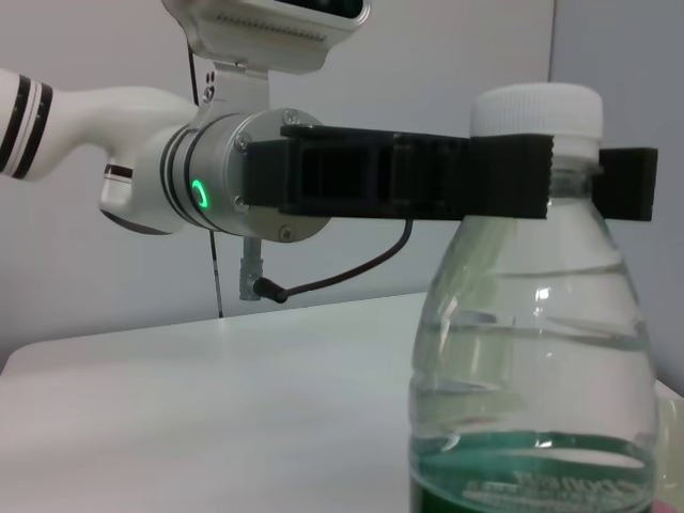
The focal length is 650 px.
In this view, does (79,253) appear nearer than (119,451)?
No

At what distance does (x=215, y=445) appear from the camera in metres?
0.519

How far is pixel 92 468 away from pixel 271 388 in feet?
0.544

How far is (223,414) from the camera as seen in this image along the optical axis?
1.839 ft

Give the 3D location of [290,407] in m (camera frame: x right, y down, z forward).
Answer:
(-0.052, 0.131, 0.567)

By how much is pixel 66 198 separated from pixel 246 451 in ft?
1.111

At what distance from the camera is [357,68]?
0.698 meters

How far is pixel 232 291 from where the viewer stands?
75.3cm

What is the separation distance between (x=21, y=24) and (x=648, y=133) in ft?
1.933

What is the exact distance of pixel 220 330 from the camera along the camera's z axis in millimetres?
715

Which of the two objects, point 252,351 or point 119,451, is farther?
point 252,351

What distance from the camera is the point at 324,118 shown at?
27.85 inches

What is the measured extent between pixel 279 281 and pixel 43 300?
253mm

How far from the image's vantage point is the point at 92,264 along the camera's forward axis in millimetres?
699

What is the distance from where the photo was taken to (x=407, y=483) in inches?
18.50

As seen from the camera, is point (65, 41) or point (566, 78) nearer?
point (65, 41)

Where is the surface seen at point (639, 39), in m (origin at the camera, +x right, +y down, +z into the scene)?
(0.267, -0.202, 0.602)

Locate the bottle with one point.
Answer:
(534, 342)
